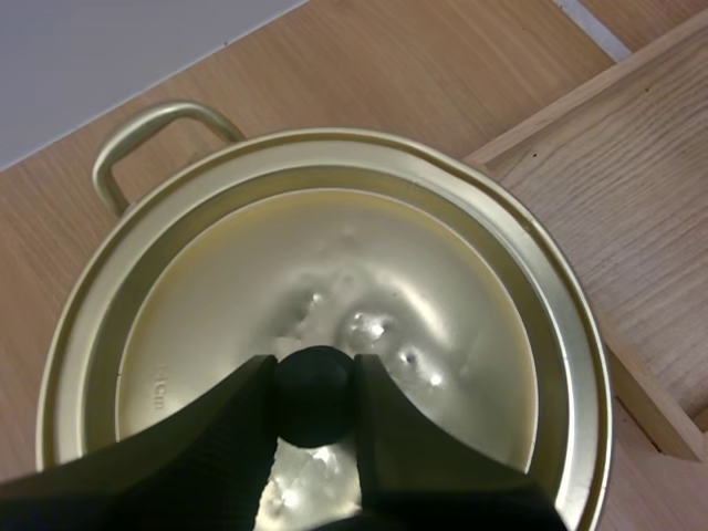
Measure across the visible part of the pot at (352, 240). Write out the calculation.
True size ≈ 17.1 cm
Opposite edges: (79, 281), (600, 340)
Size in the image = √((600 - 79)² + (340 - 281)²) = 524 px
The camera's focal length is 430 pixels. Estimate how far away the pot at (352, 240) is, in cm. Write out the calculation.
Depth = focal length · true size / size in the image = 430 · 17.1 / 524 = 14.0 cm
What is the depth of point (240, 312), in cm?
14.4
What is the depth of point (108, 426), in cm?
13.7
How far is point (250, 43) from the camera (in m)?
0.26
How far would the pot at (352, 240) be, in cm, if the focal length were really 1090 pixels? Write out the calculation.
Depth = focal length · true size / size in the image = 1090 · 17.1 / 524 = 35.6 cm
